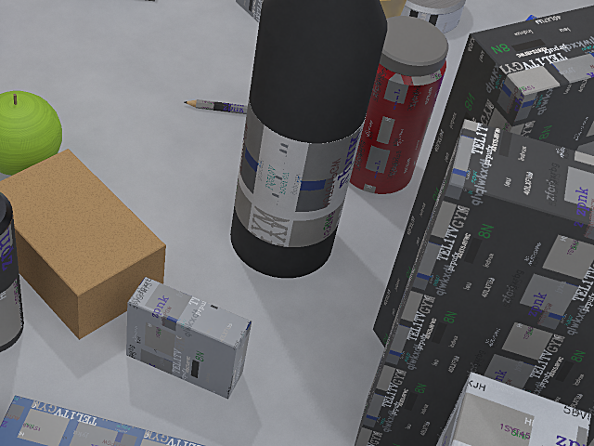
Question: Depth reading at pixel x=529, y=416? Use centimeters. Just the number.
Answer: 56.1

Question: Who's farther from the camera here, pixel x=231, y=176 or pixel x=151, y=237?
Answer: pixel x=231, y=176

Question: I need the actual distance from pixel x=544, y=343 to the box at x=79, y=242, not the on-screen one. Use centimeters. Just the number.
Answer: 35.6

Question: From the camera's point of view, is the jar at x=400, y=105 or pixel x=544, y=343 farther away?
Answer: jar at x=400, y=105

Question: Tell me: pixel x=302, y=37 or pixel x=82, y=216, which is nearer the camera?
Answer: pixel x=302, y=37

